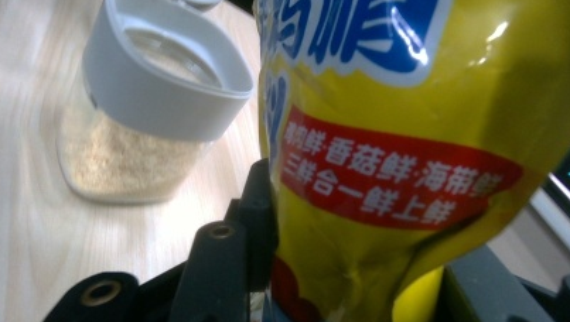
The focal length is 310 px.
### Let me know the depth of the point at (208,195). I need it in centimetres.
about 24.4 centimetres

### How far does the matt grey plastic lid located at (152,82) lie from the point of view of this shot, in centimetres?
about 13.1 centimetres

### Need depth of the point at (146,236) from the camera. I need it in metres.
about 0.193 metres

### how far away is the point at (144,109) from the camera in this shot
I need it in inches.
about 5.6 inches

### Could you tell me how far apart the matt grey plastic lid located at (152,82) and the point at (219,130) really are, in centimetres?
about 5.1 centimetres

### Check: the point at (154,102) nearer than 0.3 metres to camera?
yes

